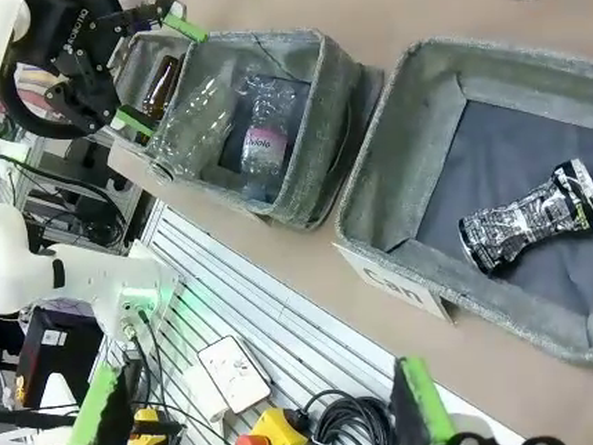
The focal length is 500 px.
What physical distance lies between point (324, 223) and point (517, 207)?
0.261m

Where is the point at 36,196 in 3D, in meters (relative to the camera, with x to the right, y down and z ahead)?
(-1.295, -0.132, 2.268)

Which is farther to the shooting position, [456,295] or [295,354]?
[295,354]

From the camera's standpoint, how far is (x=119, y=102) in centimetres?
41.6

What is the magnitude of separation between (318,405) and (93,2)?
1.998 feet

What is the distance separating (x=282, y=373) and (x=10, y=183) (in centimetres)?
195.3

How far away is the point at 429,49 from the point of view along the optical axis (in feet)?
1.525

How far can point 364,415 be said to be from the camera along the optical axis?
625mm

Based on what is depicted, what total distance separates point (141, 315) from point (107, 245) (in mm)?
1587

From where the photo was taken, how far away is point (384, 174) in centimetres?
51.1

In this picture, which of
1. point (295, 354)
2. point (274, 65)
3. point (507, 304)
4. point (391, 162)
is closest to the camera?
point (507, 304)

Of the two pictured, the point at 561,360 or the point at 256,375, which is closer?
the point at 561,360

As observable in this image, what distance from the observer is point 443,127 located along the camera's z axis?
514 millimetres

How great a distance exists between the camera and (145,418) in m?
0.904

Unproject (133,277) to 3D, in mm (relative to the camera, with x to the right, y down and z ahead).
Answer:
(-343, 115, 1012)

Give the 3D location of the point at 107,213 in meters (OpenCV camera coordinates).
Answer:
(-0.971, -0.048, 2.447)

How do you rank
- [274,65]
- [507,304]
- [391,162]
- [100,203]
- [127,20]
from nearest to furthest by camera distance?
[127,20] < [507,304] < [391,162] < [274,65] < [100,203]

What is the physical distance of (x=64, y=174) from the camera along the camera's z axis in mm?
2354

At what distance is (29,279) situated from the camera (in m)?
0.864

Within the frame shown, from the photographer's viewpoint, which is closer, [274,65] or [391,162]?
[391,162]

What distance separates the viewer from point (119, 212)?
8.168ft

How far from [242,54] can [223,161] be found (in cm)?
17.0

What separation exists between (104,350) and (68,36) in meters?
0.930
